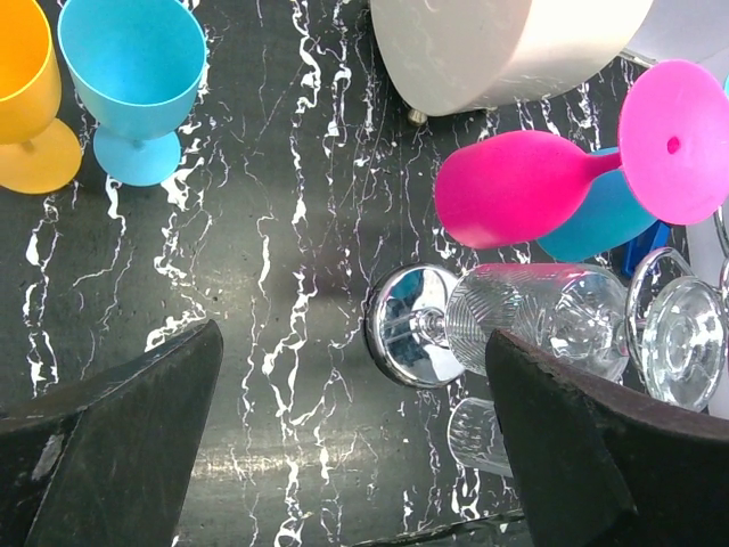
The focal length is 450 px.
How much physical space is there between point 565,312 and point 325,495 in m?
0.34

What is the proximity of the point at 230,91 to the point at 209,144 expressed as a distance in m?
0.07

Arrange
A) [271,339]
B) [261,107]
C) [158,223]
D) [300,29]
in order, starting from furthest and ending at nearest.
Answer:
[300,29], [261,107], [271,339], [158,223]

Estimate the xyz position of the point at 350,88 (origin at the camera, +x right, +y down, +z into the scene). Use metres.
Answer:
(-0.007, -0.224, 0.529)

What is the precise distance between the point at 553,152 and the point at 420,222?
0.27m

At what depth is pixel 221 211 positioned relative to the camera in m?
0.44

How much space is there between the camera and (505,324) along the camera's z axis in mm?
236

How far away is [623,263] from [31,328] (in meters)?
0.77

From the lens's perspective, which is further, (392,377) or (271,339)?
(392,377)

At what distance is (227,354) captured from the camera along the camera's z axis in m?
0.43

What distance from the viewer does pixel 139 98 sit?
1.169 feet

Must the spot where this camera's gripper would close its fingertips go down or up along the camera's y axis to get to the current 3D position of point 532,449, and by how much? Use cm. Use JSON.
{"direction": "down", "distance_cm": 2.3}

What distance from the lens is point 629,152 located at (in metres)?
0.19

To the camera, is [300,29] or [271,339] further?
[300,29]

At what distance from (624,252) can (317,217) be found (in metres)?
0.51

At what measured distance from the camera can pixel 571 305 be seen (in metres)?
0.20

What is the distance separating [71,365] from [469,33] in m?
0.46

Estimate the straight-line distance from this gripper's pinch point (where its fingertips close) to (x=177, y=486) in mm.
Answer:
67

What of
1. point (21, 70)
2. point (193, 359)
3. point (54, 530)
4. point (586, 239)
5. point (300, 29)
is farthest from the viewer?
point (300, 29)

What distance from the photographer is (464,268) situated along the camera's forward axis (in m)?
0.56

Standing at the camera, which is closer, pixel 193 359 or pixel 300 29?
pixel 193 359

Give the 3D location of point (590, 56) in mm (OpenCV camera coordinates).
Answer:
(233, -219, 438)

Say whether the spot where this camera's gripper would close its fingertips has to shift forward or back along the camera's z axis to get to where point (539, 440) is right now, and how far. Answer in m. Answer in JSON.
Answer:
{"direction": "back", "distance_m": 0.045}

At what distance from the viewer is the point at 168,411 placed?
0.11 meters

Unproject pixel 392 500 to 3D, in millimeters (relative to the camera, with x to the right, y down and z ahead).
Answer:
(39, 240, 476)

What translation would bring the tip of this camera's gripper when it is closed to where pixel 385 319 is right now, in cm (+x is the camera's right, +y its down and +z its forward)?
(3.3, 2.7, 33.1)

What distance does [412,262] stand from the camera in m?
0.53
